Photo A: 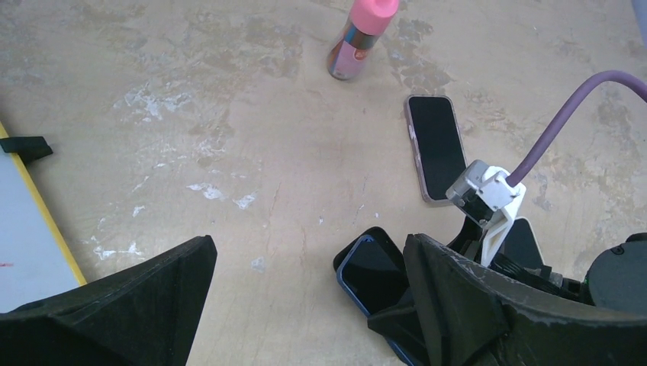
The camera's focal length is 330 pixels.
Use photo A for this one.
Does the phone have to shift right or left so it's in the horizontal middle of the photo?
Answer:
Left
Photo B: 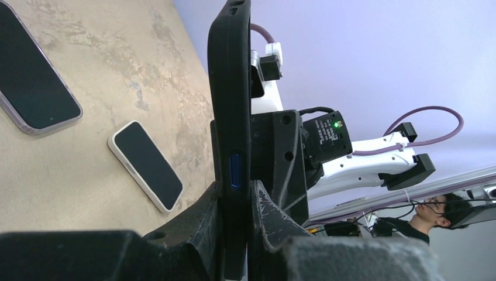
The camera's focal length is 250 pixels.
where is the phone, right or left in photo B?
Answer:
Left
